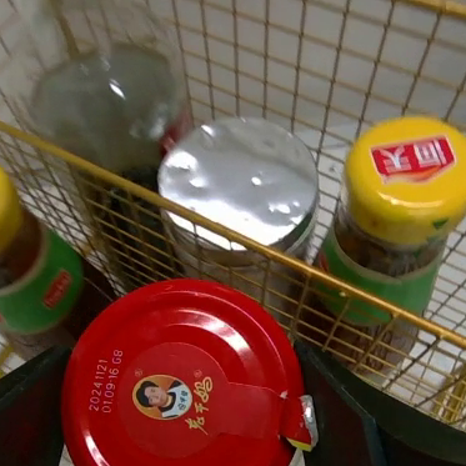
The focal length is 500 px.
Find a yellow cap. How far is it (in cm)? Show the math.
Position in the image: (414, 169)
Opposite edges: (414, 118), (414, 244)
Apparent span = 244 − 118 = 126 px
Real span ≈ 3.4 cm
Distance from the camera = focal length × real span ÷ apparent span = 500 × 3.4 ÷ 126 = 13.5 cm
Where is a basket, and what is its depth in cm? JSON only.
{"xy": [321, 61], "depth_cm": 37.1}
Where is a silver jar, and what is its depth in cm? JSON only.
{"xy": [244, 174], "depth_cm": 17.6}
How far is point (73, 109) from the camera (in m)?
0.176
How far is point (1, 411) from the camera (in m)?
0.096
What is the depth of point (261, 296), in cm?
18.6
